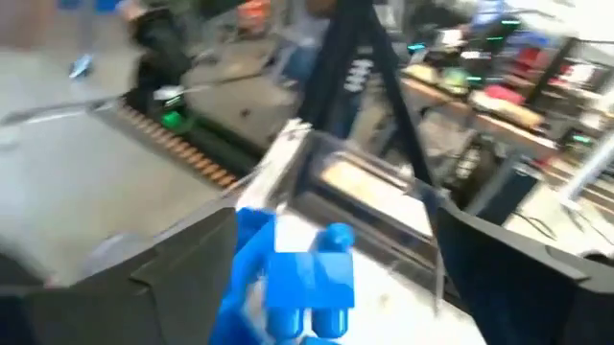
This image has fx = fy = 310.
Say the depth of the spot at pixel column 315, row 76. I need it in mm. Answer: 284 mm
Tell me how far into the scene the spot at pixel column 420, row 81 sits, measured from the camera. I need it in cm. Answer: 134.3 cm
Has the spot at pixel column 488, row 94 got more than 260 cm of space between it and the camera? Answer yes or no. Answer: No
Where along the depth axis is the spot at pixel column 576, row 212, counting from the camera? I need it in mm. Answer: 2847 mm
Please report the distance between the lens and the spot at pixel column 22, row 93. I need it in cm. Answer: 121.4 cm
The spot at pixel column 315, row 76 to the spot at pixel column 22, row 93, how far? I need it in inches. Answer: 57.9 in
